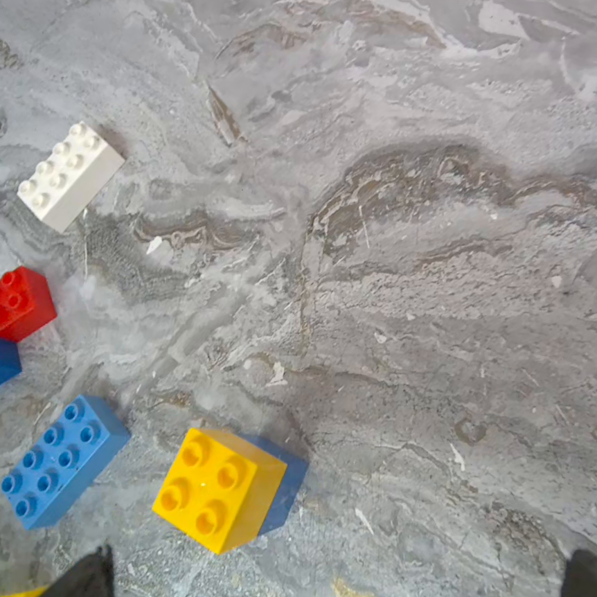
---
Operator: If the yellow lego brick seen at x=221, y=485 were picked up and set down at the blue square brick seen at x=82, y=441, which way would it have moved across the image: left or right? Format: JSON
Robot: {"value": "left"}
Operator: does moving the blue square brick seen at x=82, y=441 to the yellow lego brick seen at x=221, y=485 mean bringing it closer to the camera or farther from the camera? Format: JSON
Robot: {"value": "closer"}
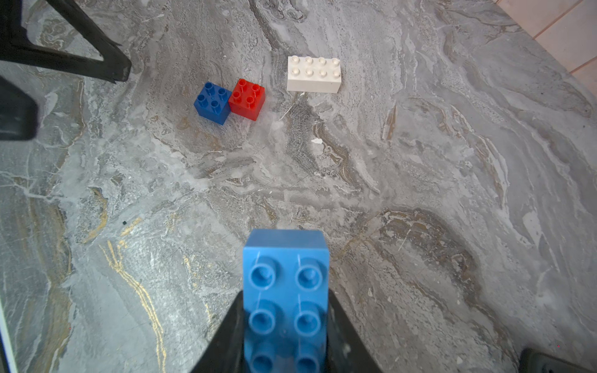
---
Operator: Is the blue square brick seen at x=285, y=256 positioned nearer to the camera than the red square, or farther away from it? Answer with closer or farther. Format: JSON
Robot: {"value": "closer"}
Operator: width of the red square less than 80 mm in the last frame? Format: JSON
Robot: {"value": true}
